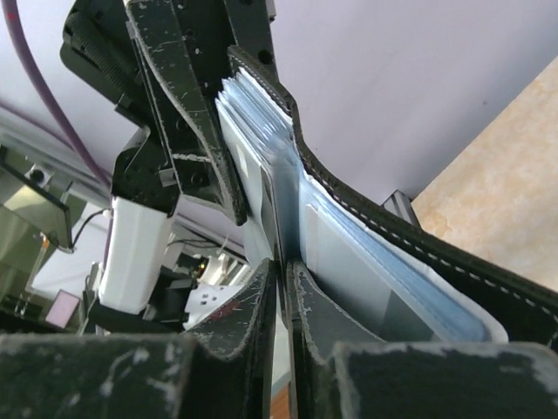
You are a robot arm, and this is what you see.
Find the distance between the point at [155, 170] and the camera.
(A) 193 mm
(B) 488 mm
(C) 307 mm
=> C
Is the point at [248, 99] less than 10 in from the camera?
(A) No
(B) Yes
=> B
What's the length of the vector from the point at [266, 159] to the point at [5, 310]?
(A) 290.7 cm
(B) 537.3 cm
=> B
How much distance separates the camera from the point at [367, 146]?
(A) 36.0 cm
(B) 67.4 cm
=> B
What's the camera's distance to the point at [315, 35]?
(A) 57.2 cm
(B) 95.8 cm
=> A
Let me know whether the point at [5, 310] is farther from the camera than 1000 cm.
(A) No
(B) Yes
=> A
